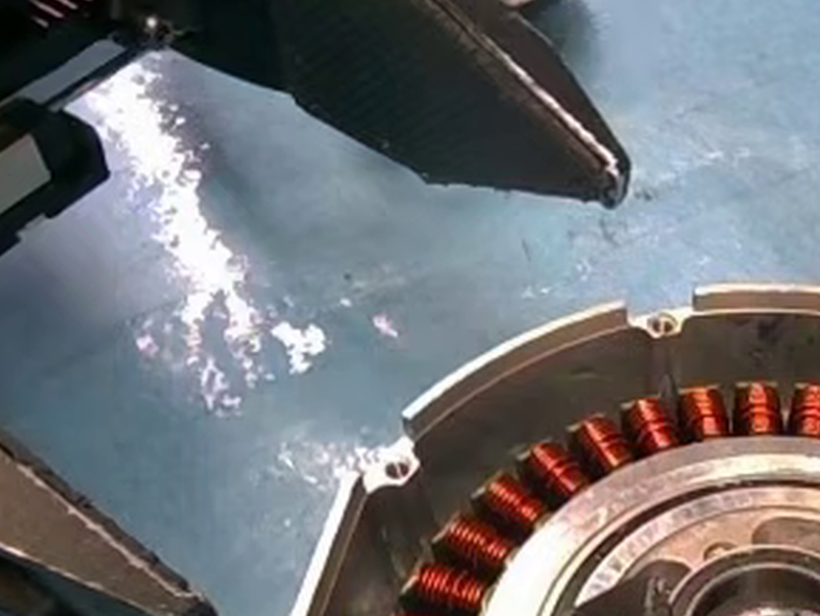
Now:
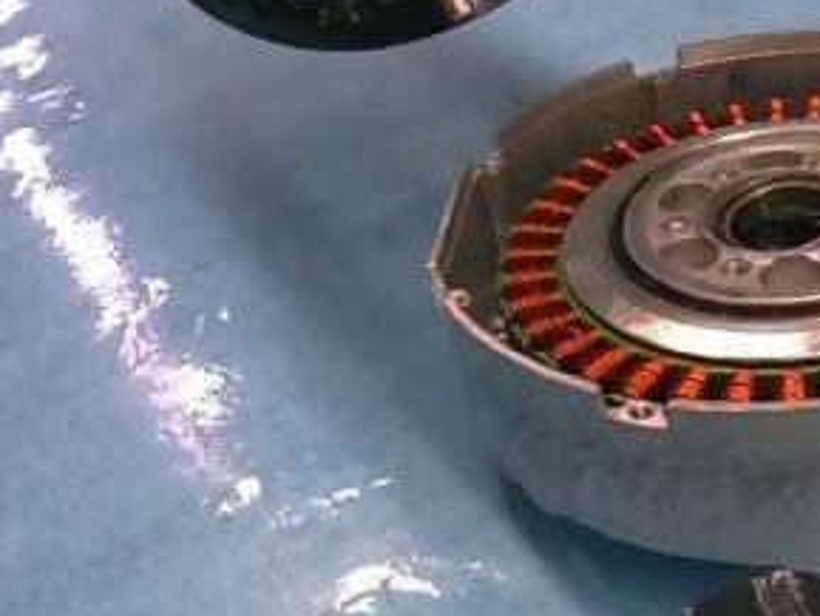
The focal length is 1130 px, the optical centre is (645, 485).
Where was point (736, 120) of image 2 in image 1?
[756, 423]
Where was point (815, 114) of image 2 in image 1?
out of view
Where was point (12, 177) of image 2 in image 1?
out of view
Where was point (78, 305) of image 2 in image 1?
out of view
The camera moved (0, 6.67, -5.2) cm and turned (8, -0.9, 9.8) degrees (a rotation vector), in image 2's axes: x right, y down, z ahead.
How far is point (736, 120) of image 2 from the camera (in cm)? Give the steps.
Match in image 1: (756, 423)
Lens distortion: small
With the camera's turn undone = (756, 423) rotated by (-8, 0.9, -9.8) degrees = (775, 561)
Shift in y = 561 - 120 = 441 px
Pixels from centre = 561 - 485 = 76 px
Depth = (focal length × move down - pixels from centre × move ahead) / shift = (1130 × 6.67 - 76 × (-5.2)) / 441 = (7537.1 - (-395.2)) / 441 = 7932.3 / 441 = 18.0 cm
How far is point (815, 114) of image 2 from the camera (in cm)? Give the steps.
Match in image 1: out of view, so can't triangulate
Depth ≈ 18.1 cm
